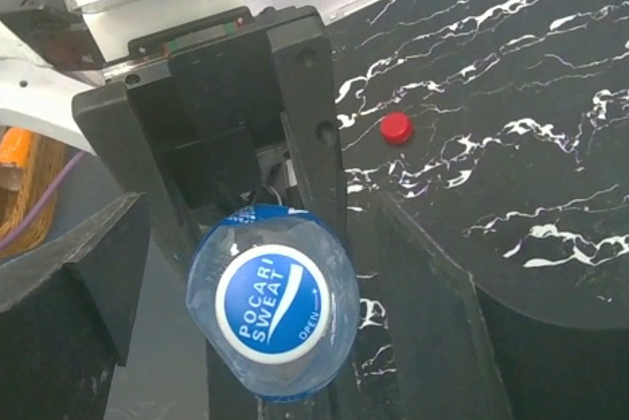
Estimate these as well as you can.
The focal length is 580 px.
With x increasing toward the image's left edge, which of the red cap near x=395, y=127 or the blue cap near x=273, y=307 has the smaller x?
the red cap
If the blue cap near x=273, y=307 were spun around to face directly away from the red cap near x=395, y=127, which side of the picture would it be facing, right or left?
left
